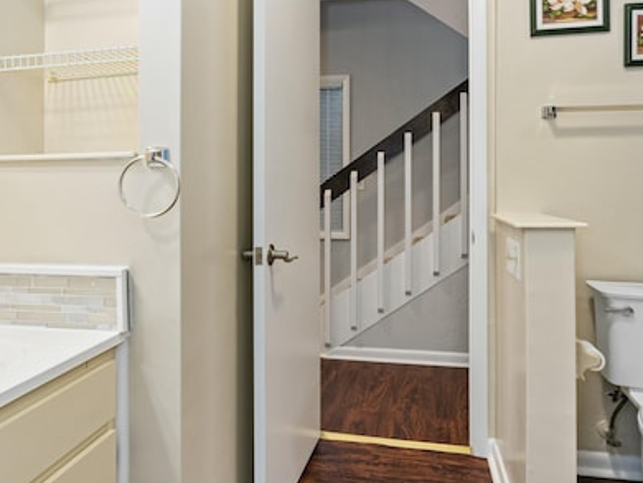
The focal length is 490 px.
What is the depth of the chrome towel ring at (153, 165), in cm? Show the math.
Opposite edges: (149, 147), (149, 219)
Actual size: about 17.6 cm
Size in the image = 219 - 147 = 72 px
Distance from the camera = focal length * actual size / size in the image = 490 * 17.6 / 72 = 119.8 cm
